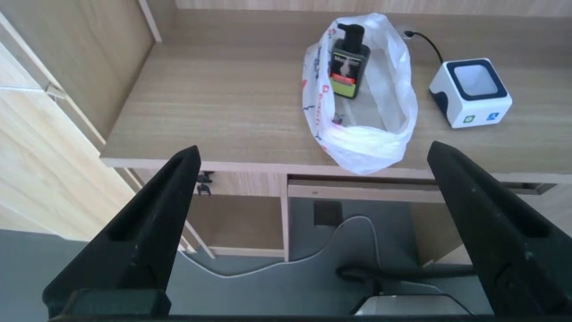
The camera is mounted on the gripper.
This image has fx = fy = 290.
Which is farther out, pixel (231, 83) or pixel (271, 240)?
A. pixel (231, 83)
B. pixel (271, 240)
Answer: B. pixel (271, 240)
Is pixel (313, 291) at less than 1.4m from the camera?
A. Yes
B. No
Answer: A. Yes
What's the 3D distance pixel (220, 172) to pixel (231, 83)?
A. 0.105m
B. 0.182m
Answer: B. 0.182m
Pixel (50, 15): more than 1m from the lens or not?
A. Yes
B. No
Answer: B. No
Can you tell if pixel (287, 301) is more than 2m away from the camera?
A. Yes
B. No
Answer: B. No
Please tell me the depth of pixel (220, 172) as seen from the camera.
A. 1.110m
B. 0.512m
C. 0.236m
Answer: B. 0.512m
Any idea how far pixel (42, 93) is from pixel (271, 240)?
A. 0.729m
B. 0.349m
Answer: A. 0.729m
